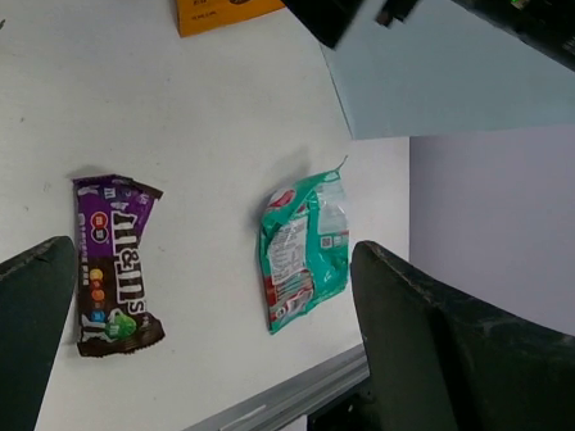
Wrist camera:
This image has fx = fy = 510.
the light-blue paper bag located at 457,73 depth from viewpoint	546 mm
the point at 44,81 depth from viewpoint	305 mm
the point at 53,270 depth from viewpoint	126 mm
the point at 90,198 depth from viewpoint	324 mm
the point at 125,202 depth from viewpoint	328 mm
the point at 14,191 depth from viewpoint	293 mm
